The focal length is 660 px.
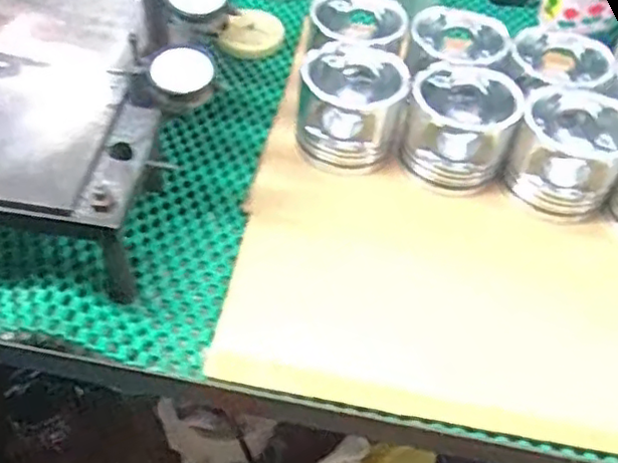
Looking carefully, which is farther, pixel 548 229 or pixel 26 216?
pixel 548 229

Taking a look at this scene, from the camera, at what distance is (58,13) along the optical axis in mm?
654

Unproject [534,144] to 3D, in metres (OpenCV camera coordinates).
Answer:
(0.242, -0.094, 0.718)

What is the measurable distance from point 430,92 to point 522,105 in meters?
0.11

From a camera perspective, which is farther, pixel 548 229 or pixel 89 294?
pixel 548 229

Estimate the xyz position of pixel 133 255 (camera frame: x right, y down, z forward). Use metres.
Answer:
(-0.176, 0.024, 0.653)

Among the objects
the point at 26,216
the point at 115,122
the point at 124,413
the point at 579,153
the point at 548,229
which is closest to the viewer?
the point at 26,216

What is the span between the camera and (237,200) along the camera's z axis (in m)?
0.73

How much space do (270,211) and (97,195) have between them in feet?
0.73

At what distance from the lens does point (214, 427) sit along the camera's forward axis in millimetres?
862

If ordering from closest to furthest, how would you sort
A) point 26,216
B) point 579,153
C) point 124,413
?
point 26,216 → point 579,153 → point 124,413

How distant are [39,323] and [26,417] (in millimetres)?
438

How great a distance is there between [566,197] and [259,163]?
1.086ft

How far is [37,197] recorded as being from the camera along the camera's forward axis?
51.7 centimetres

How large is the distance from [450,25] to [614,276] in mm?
357

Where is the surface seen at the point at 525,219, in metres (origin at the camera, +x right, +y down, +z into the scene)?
(0.248, -0.014, 0.766)

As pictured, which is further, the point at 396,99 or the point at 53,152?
the point at 396,99

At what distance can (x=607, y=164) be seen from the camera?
68.0 centimetres

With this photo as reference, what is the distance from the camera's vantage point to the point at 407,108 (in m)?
0.72

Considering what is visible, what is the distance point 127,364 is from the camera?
1.850 ft

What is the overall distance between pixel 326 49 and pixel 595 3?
0.42 m

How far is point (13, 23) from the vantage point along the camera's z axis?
665 millimetres

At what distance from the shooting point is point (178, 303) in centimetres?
61.8
